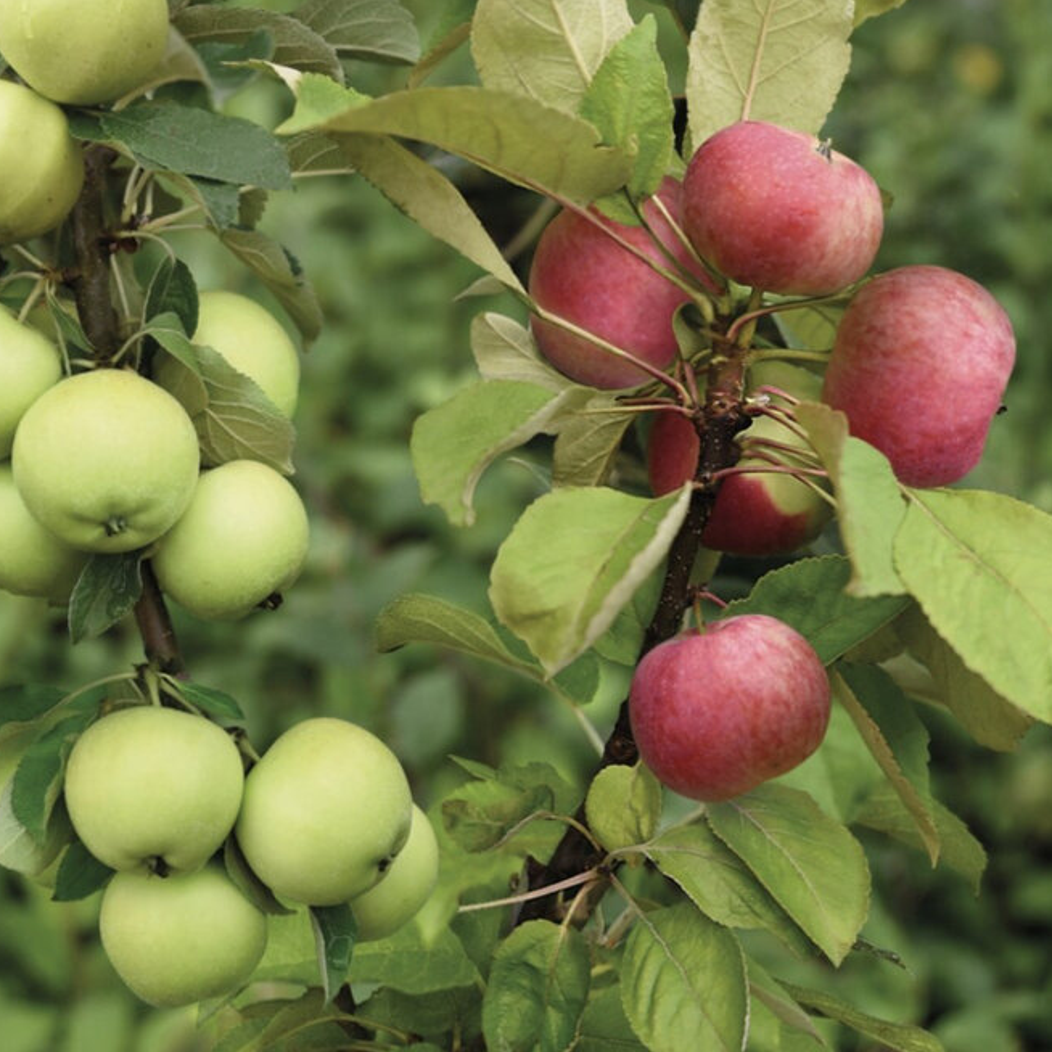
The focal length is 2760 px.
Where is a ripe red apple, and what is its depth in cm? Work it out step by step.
Position in the image: (920, 370)
Endpoints: (920, 267), (924, 486)
Apparent size = √((924 - 920)² + (486 - 267)²) = 219 px
Physical size ≈ 7.1 cm
Depth = focal length × physical size / apparent size = 2760 × 7.1 / 219 = 89.5 cm
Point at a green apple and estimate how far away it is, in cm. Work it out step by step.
Position in the image: (325, 813)
Endpoints: (290, 901), (356, 724)
Apparent size = √((356 - 290)² + (901 - 724)²) = 189 px
Physical size ≈ 6.3 cm
Depth = focal length × physical size / apparent size = 2760 × 6.3 / 189 = 92.0 cm
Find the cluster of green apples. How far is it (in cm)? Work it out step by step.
Position in the image: (272, 824)
Endpoints: (87, 848), (431, 832)
Apparent size = √((431 - 87)² + (848 - 832)²) = 344 px
Physical size ≈ 11.5 cm
Depth = focal length × physical size / apparent size = 2760 × 11.5 / 344 = 92.3 cm
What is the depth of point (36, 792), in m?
0.933
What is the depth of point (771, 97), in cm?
92.8
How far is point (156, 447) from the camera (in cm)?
90.3
